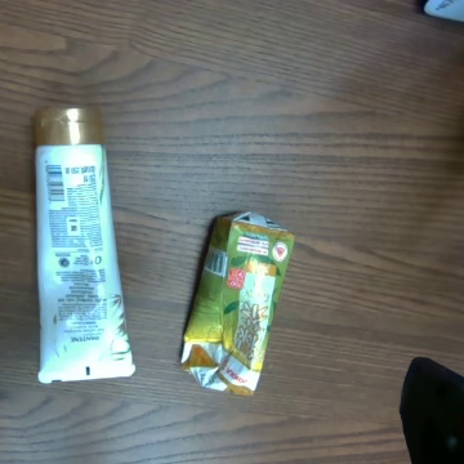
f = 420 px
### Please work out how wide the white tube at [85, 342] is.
6 centimetres

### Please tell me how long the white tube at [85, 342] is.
21 centimetres

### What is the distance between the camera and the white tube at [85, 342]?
32 centimetres

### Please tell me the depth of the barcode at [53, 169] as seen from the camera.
29 centimetres

